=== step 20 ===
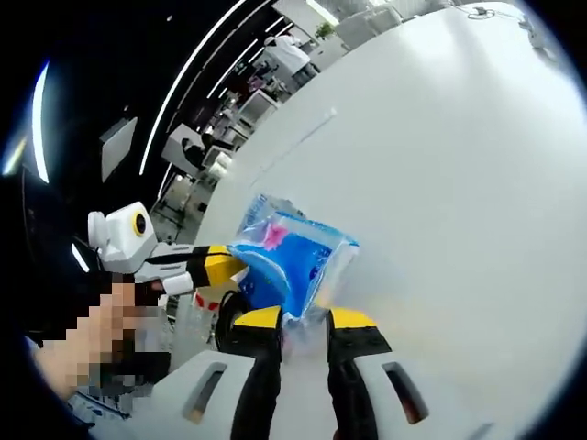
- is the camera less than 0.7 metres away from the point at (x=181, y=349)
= yes
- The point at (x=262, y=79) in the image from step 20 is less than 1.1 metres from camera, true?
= no
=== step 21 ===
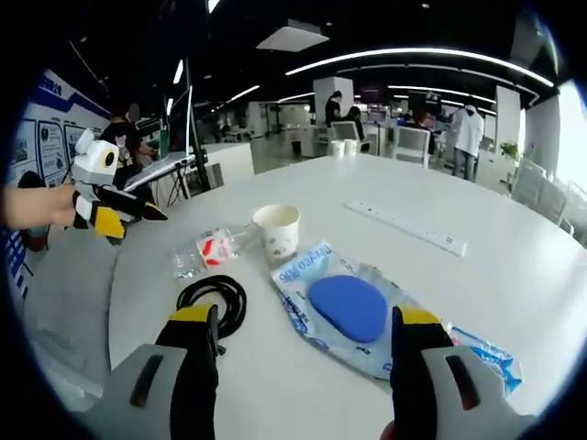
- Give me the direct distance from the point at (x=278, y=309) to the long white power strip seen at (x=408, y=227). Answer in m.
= 0.30
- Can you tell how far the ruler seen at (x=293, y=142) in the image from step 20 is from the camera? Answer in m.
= 0.43
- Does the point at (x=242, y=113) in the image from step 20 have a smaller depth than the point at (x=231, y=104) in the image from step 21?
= yes
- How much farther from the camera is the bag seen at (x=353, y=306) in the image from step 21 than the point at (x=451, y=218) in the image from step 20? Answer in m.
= 0.09
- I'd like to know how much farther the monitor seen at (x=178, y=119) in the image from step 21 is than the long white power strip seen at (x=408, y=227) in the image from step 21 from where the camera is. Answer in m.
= 0.19
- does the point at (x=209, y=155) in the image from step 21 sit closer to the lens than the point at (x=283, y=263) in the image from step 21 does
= no
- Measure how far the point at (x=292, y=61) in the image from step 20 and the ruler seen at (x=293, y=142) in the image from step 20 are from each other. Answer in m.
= 2.35
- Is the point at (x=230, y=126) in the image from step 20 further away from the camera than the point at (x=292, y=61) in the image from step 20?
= yes
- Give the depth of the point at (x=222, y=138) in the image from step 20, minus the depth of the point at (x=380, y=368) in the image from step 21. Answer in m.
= 3.01
